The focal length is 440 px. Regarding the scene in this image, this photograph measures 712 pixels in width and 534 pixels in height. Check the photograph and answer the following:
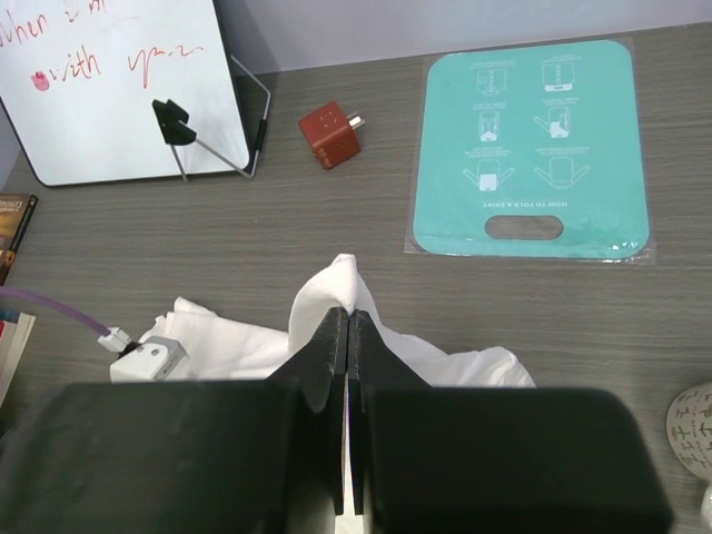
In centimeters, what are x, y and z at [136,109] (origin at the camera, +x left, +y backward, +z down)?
(31.2, -60.9, -22.1)

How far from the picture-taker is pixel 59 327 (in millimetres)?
613

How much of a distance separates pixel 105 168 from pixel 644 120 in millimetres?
744

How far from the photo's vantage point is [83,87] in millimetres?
616

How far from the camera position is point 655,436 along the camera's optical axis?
388 mm

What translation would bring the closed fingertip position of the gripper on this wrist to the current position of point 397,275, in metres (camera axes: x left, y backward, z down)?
(-0.049, -0.359, -0.008)

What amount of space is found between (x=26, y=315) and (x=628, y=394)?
2.498 ft

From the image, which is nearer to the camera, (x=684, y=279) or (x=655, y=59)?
(x=684, y=279)

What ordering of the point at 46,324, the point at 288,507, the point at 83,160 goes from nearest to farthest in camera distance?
the point at 288,507
the point at 46,324
the point at 83,160

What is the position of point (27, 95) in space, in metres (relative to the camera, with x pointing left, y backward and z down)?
(0.497, -0.648, -0.258)

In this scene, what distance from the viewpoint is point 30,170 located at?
76.1 centimetres

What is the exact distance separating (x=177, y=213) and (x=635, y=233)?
0.584 meters

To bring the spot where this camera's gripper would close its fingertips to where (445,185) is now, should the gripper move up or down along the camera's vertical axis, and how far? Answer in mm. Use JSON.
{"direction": "up", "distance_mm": 118}

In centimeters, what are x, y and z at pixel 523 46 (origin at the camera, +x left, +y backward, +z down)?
(-22.2, -57.8, -29.5)

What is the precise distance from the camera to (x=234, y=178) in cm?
62.7

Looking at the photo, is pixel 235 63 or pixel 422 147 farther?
pixel 235 63

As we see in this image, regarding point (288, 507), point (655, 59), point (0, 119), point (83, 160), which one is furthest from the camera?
point (0, 119)

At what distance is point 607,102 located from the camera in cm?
51.6

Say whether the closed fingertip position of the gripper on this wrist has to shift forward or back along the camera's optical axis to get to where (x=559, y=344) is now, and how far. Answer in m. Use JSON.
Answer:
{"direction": "forward", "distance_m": 0.288}

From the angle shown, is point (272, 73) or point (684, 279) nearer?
point (684, 279)

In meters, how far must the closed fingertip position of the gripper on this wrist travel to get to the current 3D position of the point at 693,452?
0.353

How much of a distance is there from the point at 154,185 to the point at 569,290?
0.593 m

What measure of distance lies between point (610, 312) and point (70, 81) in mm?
758

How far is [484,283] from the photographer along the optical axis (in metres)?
0.479

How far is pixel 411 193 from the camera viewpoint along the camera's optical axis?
542 mm

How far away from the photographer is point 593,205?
47.7 centimetres

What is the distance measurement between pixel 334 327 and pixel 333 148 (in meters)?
0.463
